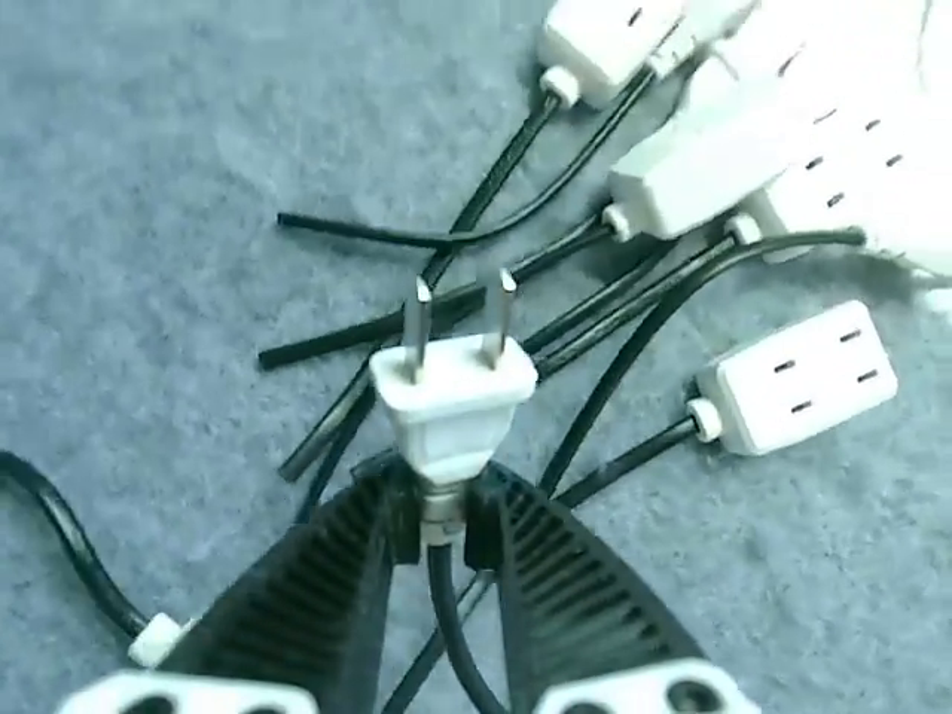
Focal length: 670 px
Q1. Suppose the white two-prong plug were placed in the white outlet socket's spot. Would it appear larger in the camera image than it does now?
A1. no

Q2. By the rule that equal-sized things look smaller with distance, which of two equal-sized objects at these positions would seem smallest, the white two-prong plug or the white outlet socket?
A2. the white outlet socket

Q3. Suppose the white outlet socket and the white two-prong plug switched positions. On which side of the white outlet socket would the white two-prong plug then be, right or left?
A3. right

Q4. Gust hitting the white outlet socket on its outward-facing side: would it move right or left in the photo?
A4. left

